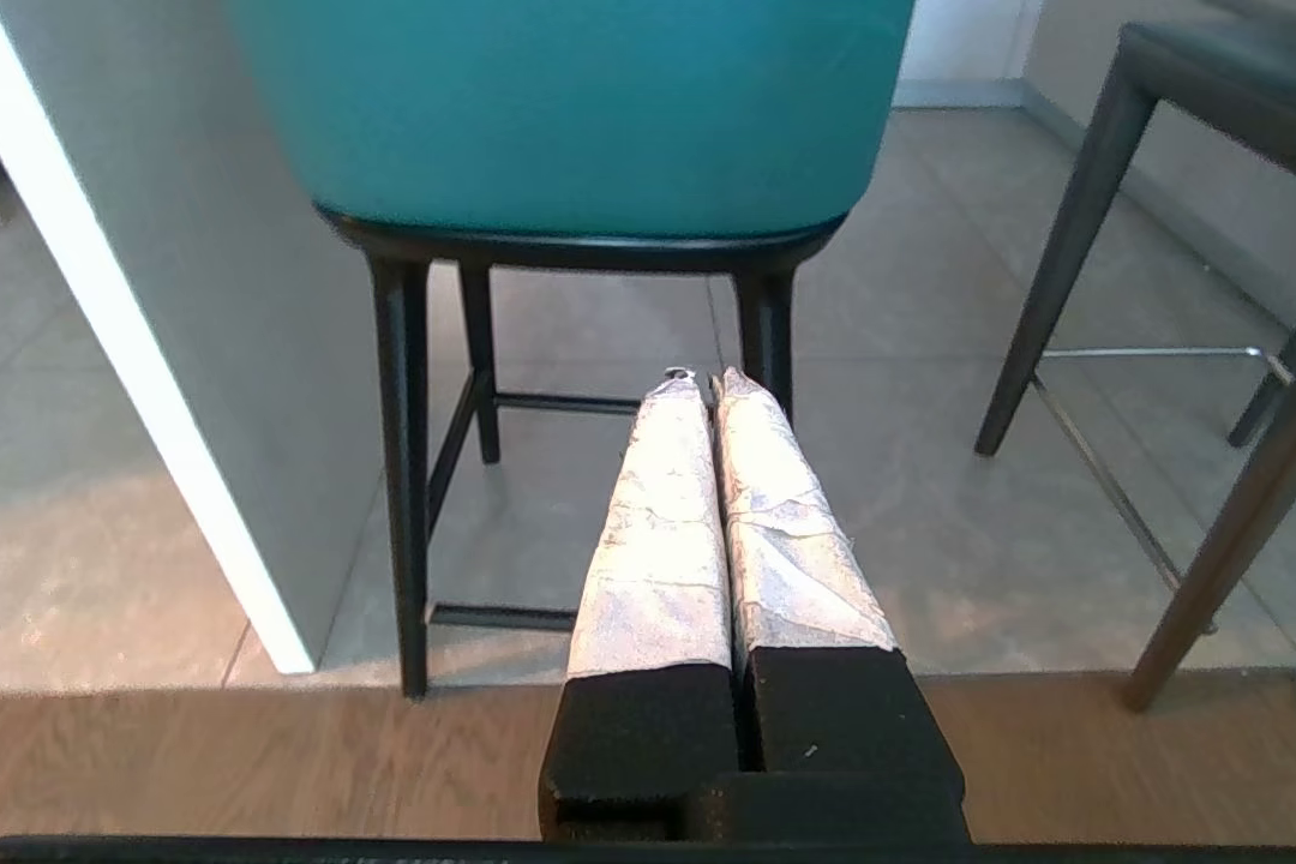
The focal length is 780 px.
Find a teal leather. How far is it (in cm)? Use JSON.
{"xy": [633, 118], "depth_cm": 39.7}
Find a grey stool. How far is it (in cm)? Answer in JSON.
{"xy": [1289, 85], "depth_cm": 61.9}
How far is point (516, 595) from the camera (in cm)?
93.6
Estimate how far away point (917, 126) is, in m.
2.119
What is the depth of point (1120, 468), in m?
1.105
